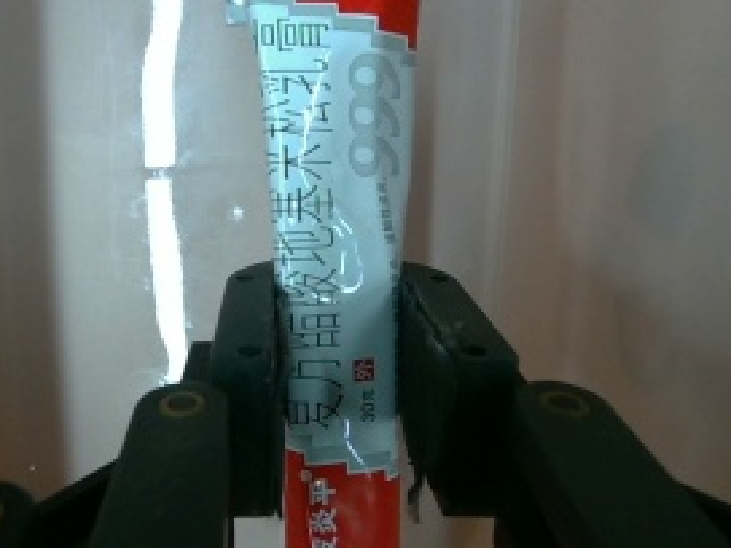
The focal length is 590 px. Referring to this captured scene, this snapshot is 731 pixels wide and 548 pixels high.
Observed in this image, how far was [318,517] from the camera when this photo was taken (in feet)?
0.321

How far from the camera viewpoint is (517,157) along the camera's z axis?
6.31 inches

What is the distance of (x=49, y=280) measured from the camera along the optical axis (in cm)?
15.2

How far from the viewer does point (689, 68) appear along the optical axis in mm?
161

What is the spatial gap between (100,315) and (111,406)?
27 mm

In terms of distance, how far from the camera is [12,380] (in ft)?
0.508

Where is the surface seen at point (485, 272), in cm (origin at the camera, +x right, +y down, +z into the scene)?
(3.2, 0.0, 16.5)

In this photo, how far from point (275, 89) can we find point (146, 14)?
0.080 meters

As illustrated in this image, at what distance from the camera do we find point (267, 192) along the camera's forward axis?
0.155 m

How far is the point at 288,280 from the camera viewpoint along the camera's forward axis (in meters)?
0.093

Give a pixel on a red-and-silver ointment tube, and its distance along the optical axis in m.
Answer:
(331,189), 0.091 m

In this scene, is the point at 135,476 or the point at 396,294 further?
the point at 396,294

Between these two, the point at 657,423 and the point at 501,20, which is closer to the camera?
the point at 501,20

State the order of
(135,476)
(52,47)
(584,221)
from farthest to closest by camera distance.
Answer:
(584,221), (52,47), (135,476)

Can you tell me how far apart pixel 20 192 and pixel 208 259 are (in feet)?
0.178

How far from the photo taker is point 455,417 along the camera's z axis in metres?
0.078

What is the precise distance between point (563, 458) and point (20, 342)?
0.148 m

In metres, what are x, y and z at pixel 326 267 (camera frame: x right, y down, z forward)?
(-0.006, -0.001, 0.092)
